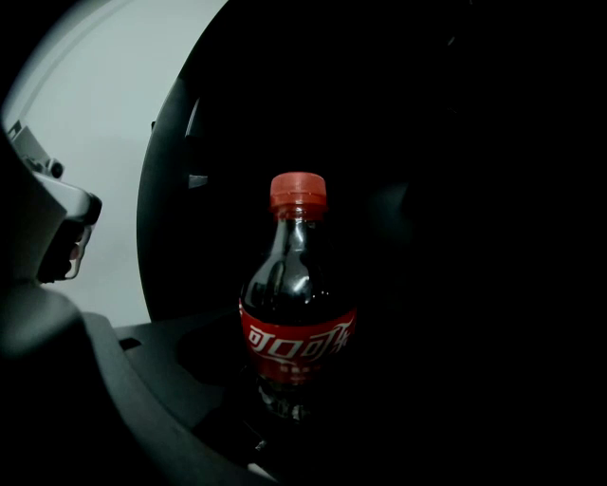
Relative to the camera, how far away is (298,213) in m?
0.09

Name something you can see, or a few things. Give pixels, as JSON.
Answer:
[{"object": "cola bottle", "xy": [297, 313]}, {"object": "red label", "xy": [296, 344]}]
